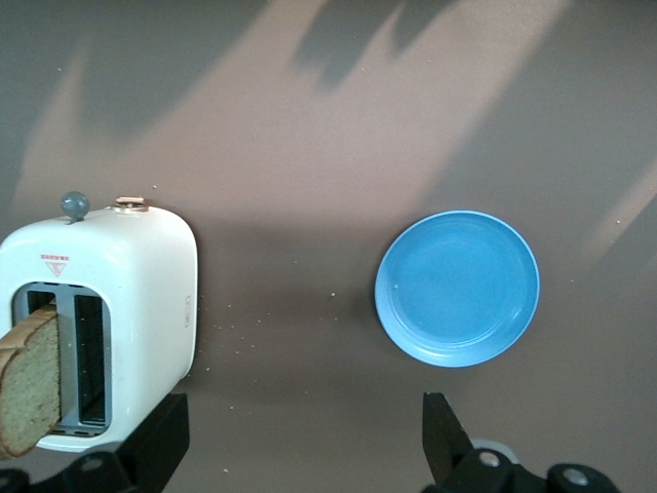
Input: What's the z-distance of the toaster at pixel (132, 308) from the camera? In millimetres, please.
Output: 354
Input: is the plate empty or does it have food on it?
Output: empty
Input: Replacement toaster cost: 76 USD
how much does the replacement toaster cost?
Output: The replacement toaster costs 76 USD.
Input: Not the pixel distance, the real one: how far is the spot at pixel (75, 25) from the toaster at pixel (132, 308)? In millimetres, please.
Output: 348
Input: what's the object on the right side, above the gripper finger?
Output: a blue plate
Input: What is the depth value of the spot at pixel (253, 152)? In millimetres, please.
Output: 479
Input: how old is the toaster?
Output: can't tell from the photo
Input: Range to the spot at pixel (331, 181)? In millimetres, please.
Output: 485
